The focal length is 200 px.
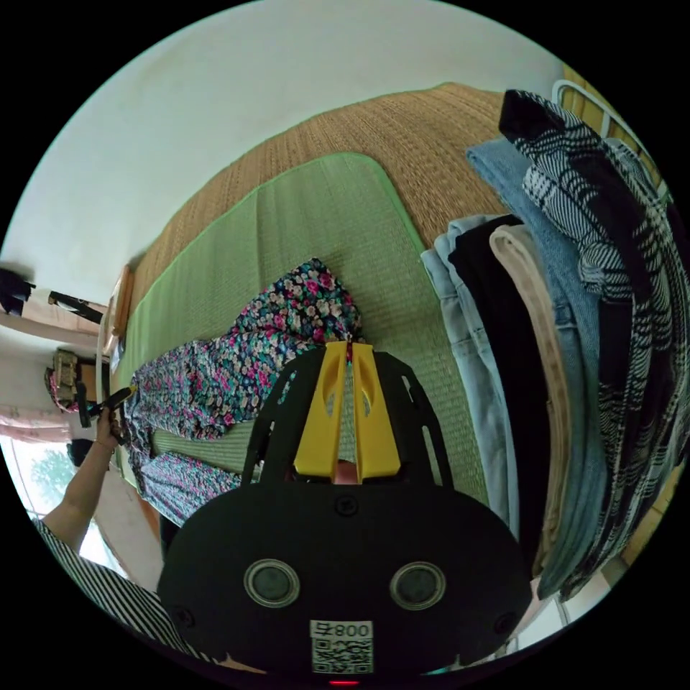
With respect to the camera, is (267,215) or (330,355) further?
(267,215)

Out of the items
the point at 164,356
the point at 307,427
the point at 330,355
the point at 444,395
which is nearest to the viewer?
the point at 307,427

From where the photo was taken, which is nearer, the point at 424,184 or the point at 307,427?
the point at 307,427

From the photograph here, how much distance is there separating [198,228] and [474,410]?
0.566m

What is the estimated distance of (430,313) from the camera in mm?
164

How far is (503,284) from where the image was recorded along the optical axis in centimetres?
9.1

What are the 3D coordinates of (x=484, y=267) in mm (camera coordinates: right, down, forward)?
(81, -50, 97)

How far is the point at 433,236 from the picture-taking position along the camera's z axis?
17.1cm

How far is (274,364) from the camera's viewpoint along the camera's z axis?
0.194m

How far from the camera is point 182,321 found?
29.5 centimetres

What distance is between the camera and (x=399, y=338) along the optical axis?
0.170 metres

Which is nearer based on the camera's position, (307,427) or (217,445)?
(307,427)

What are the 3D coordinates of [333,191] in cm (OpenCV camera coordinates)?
(-1.6, -20.9, 21.3)

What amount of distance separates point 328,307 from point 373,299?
0.042m

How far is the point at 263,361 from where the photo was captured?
0.652 feet

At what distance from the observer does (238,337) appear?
0.209 metres

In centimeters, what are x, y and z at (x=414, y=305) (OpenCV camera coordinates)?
(6.0, -4.2, 16.9)

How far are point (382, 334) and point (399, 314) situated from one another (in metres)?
0.023

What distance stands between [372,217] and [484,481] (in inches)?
11.04

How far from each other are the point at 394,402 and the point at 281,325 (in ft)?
0.487

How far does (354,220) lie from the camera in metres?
0.199

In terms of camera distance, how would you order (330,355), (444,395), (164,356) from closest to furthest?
1. (330,355)
2. (444,395)
3. (164,356)

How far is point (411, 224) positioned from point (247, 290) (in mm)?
210
